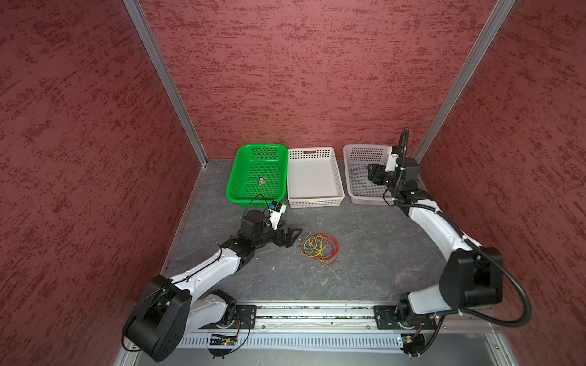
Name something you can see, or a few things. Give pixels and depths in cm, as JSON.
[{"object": "aluminium base rail", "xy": [271, 317], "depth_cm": 76.3}]
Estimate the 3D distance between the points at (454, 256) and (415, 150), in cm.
92.3
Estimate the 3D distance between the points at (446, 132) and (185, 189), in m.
1.290
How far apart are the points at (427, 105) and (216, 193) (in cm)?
109.3
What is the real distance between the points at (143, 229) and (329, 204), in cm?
74.1
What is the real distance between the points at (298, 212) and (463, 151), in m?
0.751
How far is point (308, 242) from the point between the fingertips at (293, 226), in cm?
12.9
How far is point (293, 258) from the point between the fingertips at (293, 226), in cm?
15.0
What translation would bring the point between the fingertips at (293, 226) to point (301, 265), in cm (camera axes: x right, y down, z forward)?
3.1, 16.1, 3.4
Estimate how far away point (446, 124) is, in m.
1.044
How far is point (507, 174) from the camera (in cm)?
72.7
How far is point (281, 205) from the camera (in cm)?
76.0
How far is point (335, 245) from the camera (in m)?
0.927
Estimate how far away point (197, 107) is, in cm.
103.5
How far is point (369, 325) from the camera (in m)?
0.740
